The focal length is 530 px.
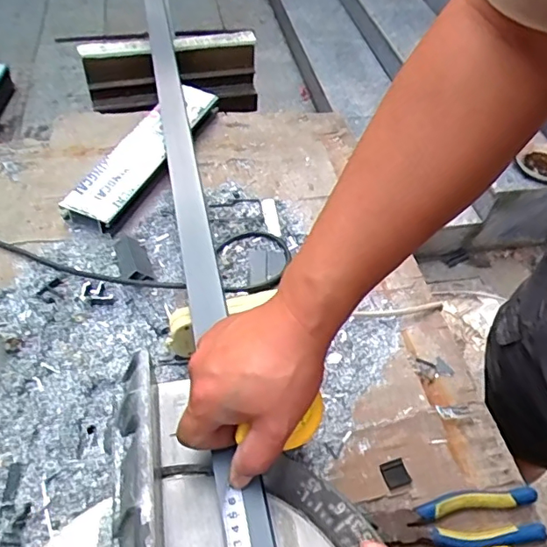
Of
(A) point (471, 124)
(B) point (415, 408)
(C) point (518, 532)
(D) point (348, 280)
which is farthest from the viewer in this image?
(B) point (415, 408)

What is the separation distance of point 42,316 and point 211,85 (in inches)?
23.33

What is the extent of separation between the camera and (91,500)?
0.48 metres

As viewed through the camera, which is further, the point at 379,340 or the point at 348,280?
the point at 379,340

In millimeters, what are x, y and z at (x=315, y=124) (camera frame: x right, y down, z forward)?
(74, -265, 931)

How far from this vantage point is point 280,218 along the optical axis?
75.7cm

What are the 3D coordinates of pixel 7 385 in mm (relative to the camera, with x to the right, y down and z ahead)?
(-285, 120, 564)

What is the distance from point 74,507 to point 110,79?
76.9 centimetres

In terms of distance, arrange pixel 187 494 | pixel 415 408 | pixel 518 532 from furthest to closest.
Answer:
pixel 415 408 > pixel 518 532 > pixel 187 494

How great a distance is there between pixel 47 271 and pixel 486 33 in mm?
570

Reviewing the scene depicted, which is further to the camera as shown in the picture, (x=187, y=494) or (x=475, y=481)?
(x=475, y=481)

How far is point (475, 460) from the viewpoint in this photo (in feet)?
1.79

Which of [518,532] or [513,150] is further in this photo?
[518,532]

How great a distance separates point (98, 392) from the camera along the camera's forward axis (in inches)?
22.65

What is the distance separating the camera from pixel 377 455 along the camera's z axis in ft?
1.80

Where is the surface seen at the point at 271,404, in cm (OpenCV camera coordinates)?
(-0.2, 9.4, 37.8)

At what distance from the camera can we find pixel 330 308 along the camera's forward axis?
376mm

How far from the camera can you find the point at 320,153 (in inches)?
34.57

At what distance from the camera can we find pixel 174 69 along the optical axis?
37.46 inches

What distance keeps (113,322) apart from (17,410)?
0.471 ft

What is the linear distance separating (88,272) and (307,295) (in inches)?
15.90

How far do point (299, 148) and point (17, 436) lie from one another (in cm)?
60.1

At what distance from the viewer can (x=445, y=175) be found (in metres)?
0.34
